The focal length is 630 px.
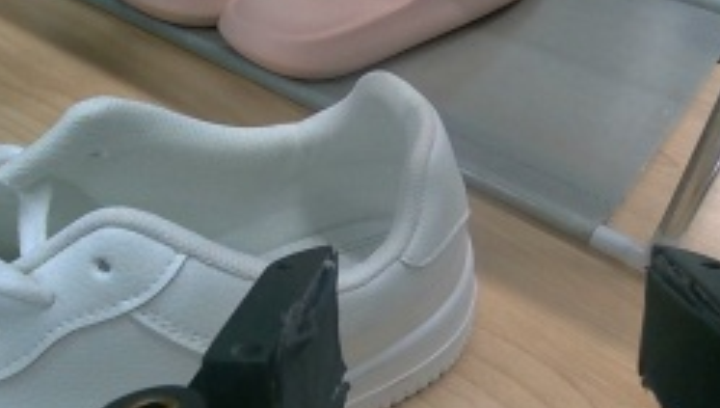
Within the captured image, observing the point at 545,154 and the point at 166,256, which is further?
the point at 545,154

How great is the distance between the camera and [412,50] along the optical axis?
0.392 m

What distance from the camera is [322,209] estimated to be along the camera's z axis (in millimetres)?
246

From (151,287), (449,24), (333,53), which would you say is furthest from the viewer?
(449,24)

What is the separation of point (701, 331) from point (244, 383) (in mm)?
58

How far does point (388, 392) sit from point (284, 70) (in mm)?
205

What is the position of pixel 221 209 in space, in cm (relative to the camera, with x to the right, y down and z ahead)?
(-4.8, 0.3, 23.0)

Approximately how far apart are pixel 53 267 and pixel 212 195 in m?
0.072

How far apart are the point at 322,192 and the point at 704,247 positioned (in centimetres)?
17.8

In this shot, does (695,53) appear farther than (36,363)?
Yes

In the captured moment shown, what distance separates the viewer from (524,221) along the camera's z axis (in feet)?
0.950

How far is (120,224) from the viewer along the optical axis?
0.156m

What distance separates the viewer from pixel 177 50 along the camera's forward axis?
0.403m

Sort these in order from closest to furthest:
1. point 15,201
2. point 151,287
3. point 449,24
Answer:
point 151,287, point 15,201, point 449,24

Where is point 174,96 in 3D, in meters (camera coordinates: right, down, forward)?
(-0.101, -0.058, 0.370)

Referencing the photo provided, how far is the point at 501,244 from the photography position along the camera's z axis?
0.921 ft

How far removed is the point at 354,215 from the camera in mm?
244

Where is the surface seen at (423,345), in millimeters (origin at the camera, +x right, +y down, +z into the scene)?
(22, 49, 211)

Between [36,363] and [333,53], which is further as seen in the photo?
[333,53]

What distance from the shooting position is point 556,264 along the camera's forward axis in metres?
0.271

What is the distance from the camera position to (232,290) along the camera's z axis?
16.4cm

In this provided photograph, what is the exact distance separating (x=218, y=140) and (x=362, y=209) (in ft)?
0.194

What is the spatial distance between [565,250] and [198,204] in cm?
15.8
